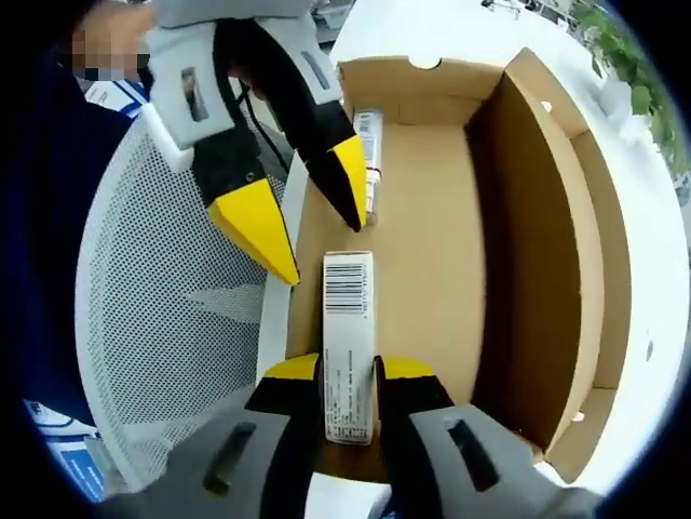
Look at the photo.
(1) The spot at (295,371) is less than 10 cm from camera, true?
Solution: yes
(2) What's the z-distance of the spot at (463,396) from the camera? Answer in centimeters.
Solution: Approximately 14.5 cm.
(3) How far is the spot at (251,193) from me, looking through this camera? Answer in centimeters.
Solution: About 7.2 cm.
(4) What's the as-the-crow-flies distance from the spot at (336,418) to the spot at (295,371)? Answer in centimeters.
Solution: 5.3 cm or so.
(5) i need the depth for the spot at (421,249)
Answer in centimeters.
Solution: About 18.2 cm from the camera.
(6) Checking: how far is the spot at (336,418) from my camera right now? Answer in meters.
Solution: Around 0.106 m.
